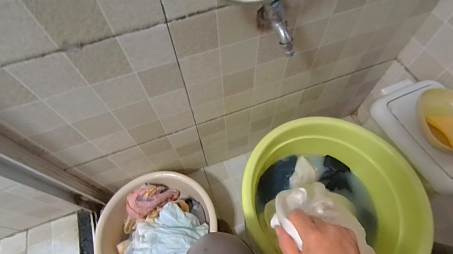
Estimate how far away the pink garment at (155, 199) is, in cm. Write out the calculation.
Edges: (128, 216), (177, 189)
Physical size ≈ 17.0 cm
Apparent size = sqrt((177 - 128)^2 + (216 - 189)^2) = 56 px
Focal length ≈ 250 px
Distance = focal length * physical size / apparent size = 250 * 17.0 / 56 = 75.9 cm
